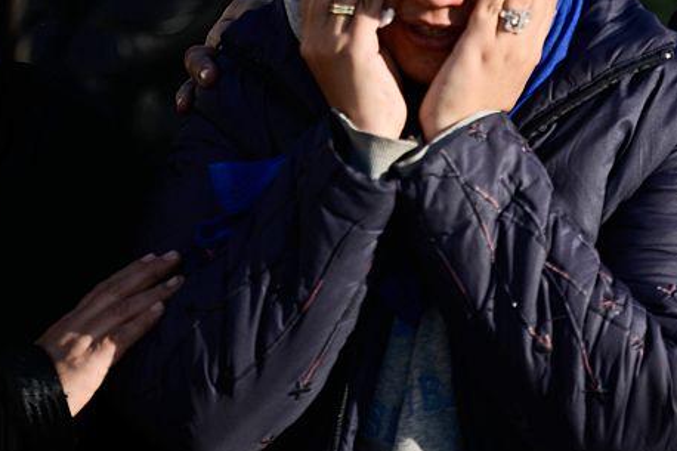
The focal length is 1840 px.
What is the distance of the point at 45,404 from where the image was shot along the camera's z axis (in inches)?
91.2

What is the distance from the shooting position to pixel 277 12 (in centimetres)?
243

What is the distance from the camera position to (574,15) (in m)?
2.33

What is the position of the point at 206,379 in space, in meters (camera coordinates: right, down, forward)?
(-0.16, 0.18, 2.18)

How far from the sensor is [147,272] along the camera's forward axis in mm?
2370

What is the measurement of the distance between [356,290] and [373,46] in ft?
0.95

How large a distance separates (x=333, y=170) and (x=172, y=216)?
0.33 meters

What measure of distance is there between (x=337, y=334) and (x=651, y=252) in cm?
39

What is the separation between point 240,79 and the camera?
7.91 feet

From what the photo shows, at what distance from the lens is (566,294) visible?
212 cm

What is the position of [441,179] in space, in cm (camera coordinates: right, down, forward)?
(12, -5, 213)

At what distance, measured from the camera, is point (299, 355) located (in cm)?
216

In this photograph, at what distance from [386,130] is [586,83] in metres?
0.28

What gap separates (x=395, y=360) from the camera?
2.27 m

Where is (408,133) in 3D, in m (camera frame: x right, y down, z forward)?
(0.09, -0.11, 2.30)

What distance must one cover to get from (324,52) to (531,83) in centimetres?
28

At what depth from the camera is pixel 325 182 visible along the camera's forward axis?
2131mm

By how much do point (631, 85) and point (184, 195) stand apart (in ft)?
1.94
